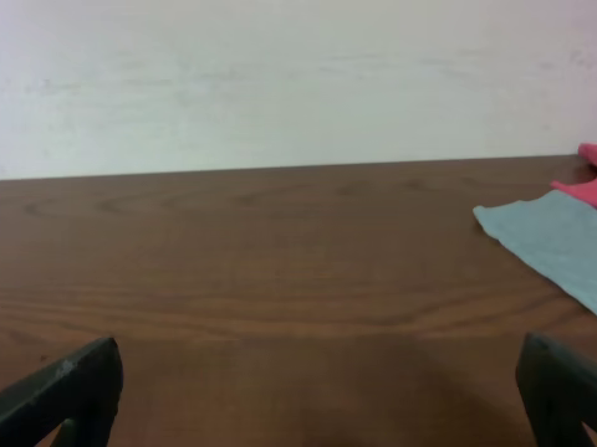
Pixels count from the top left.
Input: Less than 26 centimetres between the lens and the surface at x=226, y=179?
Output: nope
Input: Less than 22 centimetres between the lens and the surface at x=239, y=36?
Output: nope
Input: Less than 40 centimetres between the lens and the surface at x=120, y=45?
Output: nope
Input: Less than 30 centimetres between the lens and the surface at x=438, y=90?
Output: nope
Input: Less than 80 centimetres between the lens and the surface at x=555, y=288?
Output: yep
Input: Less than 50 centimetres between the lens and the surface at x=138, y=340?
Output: yep
